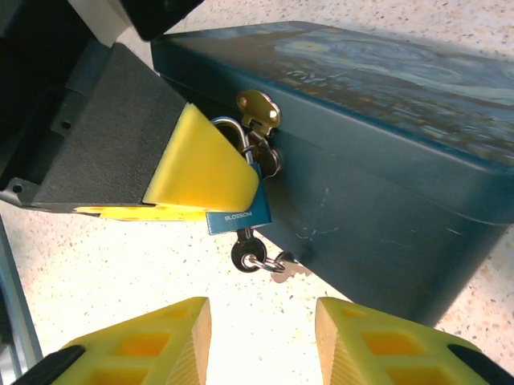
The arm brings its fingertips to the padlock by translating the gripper 1.6 cm left, 1.1 cm up and 3.4 cm forward.
